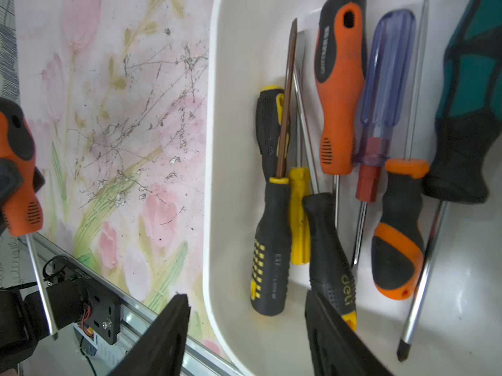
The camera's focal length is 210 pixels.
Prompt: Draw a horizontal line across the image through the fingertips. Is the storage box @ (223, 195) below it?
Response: No.

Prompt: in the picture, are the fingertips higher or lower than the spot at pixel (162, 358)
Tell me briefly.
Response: The fingertips are higher in the picture.

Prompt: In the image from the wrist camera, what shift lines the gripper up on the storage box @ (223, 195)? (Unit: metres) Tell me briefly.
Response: Slide 0.016 meters to the left and 0.017 meters up.

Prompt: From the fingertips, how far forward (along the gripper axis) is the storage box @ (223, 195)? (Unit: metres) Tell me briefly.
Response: 0.063 meters in the pointing direction.

